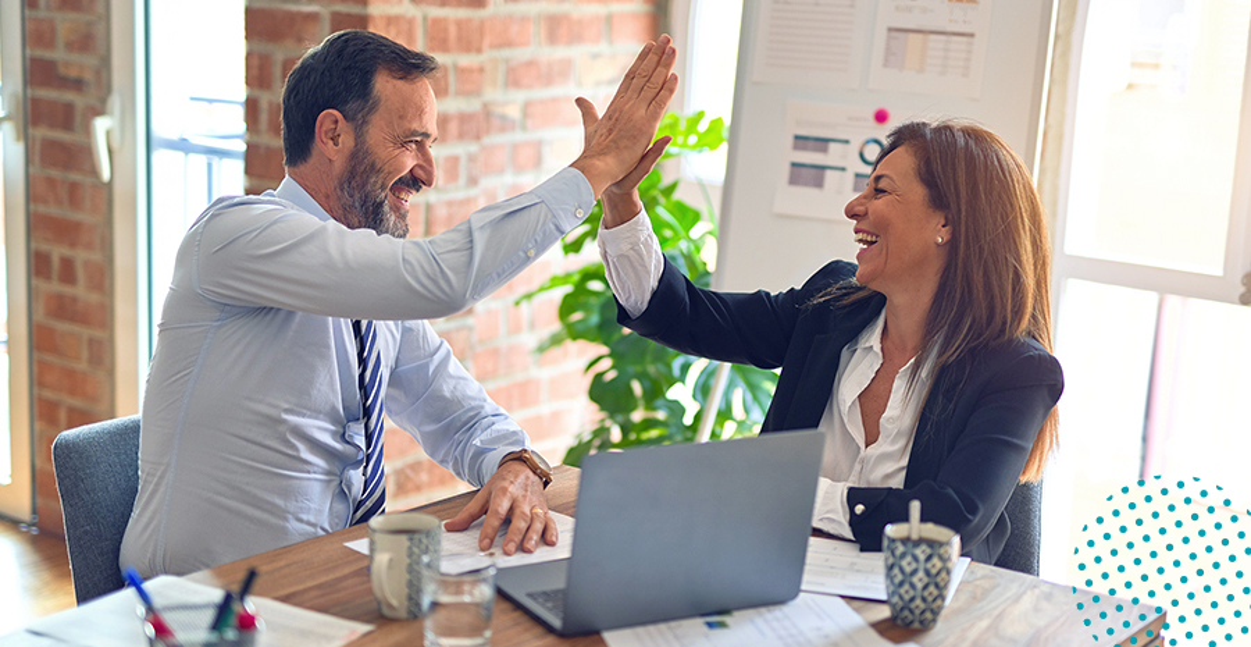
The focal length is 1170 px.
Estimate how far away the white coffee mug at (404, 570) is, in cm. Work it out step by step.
Opposite edges: (405, 511), (405, 619)
Real size across the line of sight ~ 11.0 cm
Size in pixels = 619 - 511 = 108 px
Depth = focal length * real size / size in pixels = 1170 * 11.0 / 108 = 119.2 cm
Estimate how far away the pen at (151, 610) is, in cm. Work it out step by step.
Opposite edges: (125, 569), (167, 641)
Real size across the line of sight ~ 7.0 cm
Size in pixels = sqrt((167 - 125)**2 + (641 - 569)**2) = 83 px
Depth = focal length * real size / size in pixels = 1170 * 7.0 / 83 = 98.7 cm
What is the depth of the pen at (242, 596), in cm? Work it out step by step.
Opposite edges: (251, 567), (247, 631)
Real size across the line of sight ~ 5.4 cm
Size in pixels = sqrt((251 - 247)**2 + (631 - 567)**2) = 64 px
Depth = focal length * real size / size in pixels = 1170 * 5.4 / 64 = 98.7 cm
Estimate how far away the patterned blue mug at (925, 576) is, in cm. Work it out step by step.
Opposite edges: (922, 522), (922, 630)
Real size across the line of sight ~ 11.4 cm
Size in pixels = 630 - 522 = 108 px
Depth = focal length * real size / size in pixels = 1170 * 11.4 / 108 = 123.5 cm
